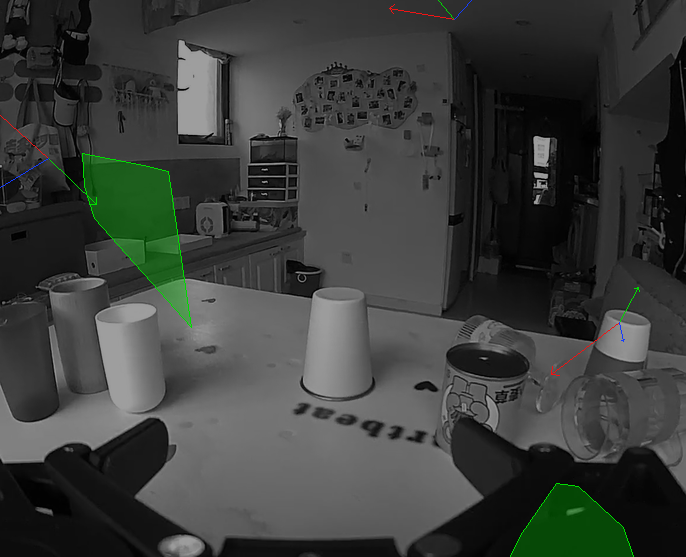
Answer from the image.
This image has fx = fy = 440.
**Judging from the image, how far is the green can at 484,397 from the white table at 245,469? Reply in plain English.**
That's roughly 19.8 centimetres.

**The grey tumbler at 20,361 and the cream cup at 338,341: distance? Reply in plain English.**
Around 31.8 centimetres.

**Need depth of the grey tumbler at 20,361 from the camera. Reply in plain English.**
Close to 32.9 centimetres.

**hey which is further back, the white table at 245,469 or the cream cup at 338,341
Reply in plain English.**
The farther one is the cream cup.

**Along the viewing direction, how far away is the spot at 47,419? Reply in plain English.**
I'd say 35.5 centimetres.

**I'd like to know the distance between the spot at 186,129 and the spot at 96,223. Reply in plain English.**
They're about 102.8 centimetres apart.

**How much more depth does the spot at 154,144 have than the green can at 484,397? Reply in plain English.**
218.3 centimetres, approximately.

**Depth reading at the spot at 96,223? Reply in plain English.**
The camera is 215.8 centimetres from the spot at 96,223.

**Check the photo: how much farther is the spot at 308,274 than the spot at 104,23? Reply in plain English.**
Close to 109.0 centimetres.

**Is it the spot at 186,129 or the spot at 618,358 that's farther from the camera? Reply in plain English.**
The spot at 186,129 is more distant.

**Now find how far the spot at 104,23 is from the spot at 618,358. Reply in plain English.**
277.5 centimetres or so.

